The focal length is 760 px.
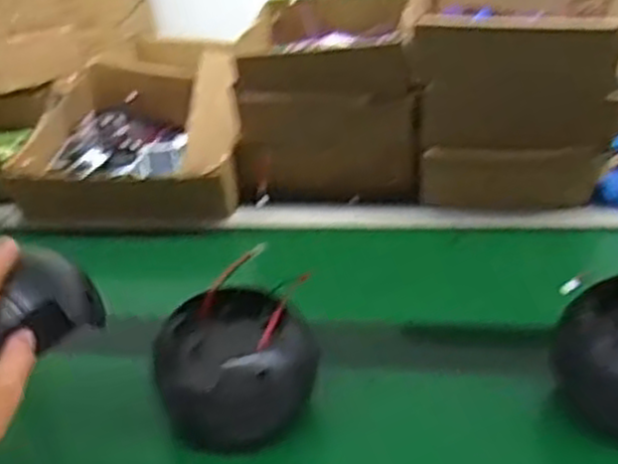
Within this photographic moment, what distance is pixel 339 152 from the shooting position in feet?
2.923

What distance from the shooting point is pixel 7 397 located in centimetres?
41.3

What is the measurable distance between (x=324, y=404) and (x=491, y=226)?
12.16 inches

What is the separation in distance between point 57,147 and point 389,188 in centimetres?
49.5

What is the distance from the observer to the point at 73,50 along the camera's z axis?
121.8 cm

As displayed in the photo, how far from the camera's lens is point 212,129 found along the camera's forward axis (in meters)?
0.943

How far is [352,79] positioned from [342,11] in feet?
0.638

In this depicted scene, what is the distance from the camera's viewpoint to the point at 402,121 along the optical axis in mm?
855

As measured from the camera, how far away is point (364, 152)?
2.898 ft

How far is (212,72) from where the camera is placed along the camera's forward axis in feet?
3.301

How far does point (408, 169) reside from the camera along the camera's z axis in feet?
2.900

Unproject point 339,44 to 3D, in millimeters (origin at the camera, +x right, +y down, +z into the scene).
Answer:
(34, -238, 1019)

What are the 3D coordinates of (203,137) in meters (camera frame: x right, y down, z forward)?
(-0.132, -0.114, 0.940)

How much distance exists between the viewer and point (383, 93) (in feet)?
2.760

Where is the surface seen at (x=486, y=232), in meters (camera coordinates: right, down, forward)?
(0.189, 0.003, 0.863)
